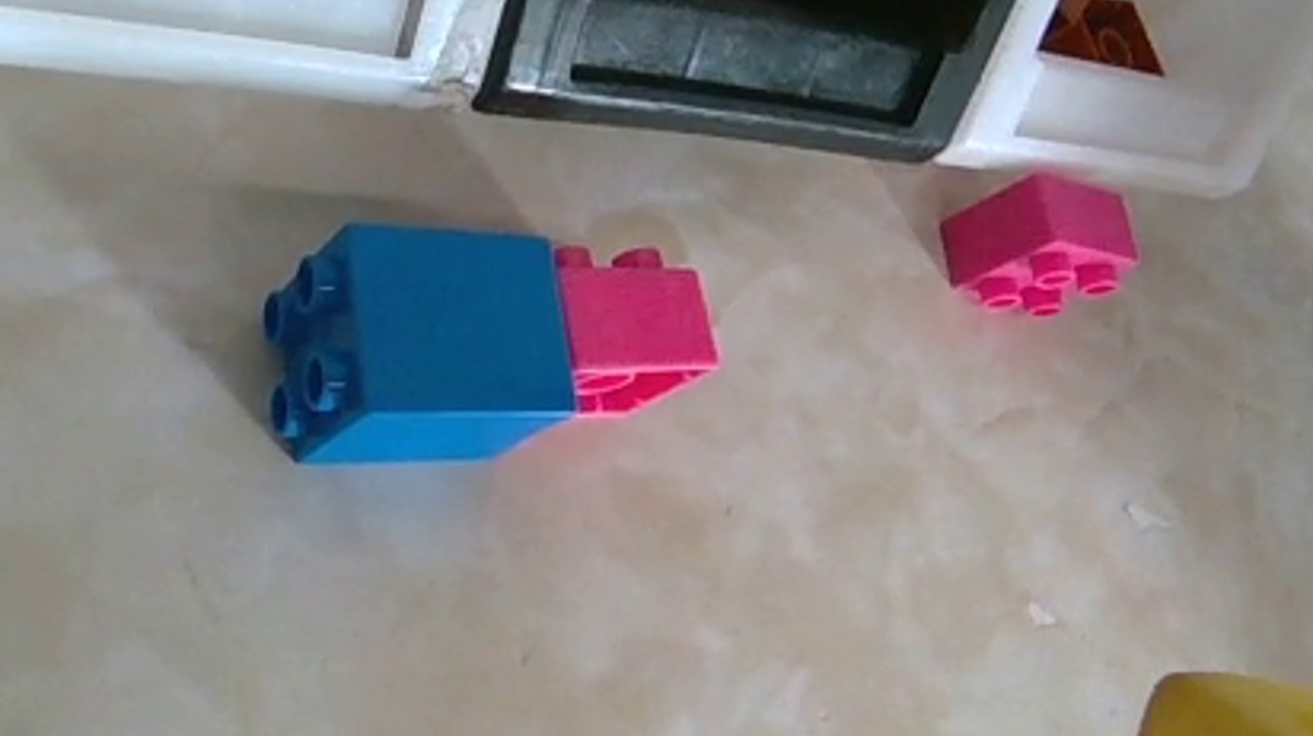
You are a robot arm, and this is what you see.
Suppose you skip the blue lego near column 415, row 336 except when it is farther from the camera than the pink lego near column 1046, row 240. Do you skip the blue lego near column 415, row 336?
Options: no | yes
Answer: yes
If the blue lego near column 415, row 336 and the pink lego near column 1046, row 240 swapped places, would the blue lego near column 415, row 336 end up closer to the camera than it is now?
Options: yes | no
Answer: no
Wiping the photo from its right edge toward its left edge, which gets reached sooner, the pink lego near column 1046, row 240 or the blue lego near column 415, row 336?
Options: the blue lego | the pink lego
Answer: the pink lego
